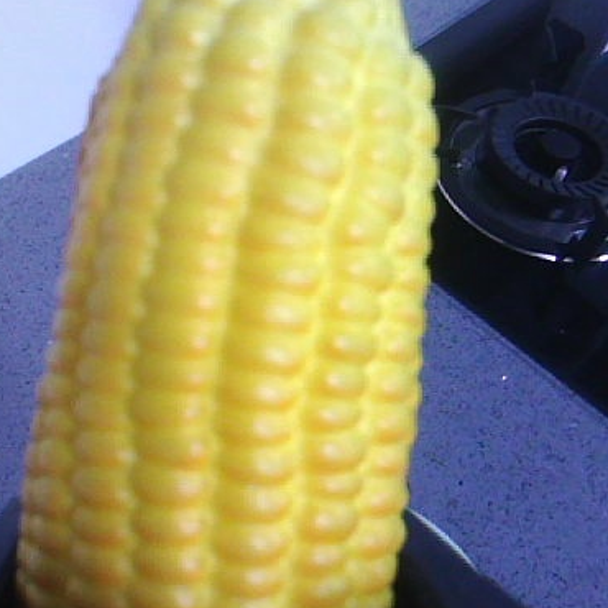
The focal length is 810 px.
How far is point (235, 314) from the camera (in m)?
0.082
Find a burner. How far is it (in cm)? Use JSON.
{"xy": [539, 170], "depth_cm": 61.0}
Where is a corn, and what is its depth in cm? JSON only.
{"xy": [211, 538], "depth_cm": 8.1}
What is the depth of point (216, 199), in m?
0.081
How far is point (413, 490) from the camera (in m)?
0.498
